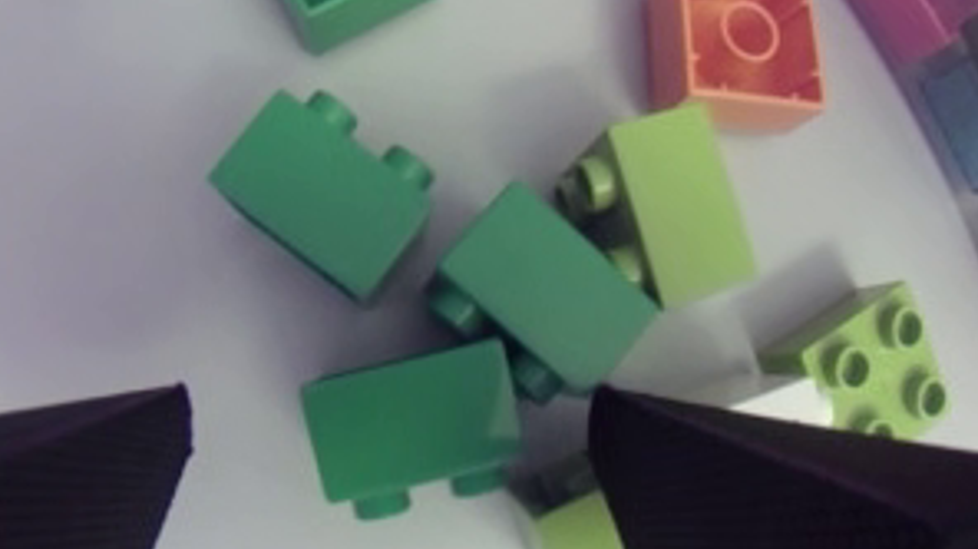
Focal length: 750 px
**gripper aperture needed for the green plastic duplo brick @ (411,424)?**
Edge to edge, the green plastic duplo brick @ (411,424) spans 0.018 meters.

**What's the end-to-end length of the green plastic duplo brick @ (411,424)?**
In the real world, the longest dimension of the green plastic duplo brick @ (411,424) is about 0.030 meters.

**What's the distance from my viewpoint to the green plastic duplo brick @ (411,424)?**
The camera is separated from the green plastic duplo brick @ (411,424) by 0.110 meters.

